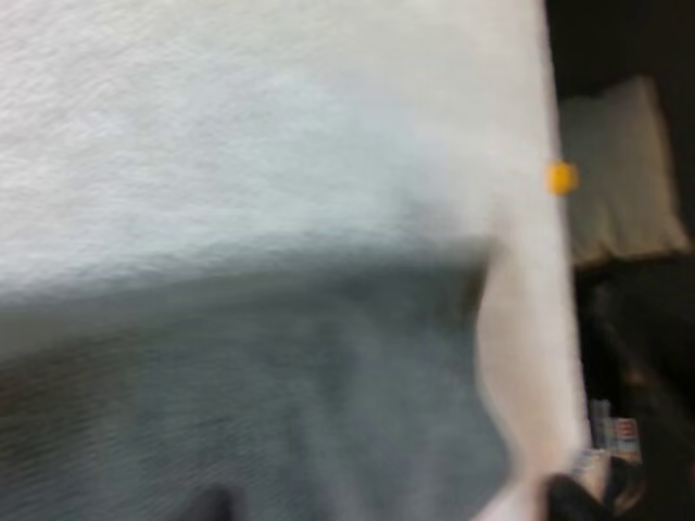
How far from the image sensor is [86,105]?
5.94 inches

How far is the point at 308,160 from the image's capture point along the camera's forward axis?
0.226 m

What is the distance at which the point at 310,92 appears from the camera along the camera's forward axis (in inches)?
8.95

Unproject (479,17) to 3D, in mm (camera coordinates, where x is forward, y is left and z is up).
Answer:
(375, -67, 144)

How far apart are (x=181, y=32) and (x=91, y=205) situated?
0.185 ft

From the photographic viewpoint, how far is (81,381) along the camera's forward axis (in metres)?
0.149

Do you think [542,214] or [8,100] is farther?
[542,214]

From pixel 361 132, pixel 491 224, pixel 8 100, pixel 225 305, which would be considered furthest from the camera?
pixel 491 224

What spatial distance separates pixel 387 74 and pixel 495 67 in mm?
147

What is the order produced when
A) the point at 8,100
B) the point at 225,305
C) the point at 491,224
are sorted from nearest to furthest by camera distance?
1. the point at 8,100
2. the point at 225,305
3. the point at 491,224

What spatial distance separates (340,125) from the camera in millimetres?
244

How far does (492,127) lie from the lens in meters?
0.390

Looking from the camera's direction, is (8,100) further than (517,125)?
No

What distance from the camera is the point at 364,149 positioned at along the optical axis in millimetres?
259

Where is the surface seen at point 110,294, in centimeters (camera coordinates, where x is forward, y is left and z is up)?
(15.6, 5.8, -0.5)

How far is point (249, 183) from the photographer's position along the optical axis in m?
0.199

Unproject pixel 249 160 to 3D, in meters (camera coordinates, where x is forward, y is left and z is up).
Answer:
(0.199, 0.033, 0.034)

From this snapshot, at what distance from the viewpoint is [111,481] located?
155 millimetres

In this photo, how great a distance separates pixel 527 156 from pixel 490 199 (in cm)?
8.6

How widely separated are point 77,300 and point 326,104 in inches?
4.77

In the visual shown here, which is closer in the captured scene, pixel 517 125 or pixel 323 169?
pixel 323 169
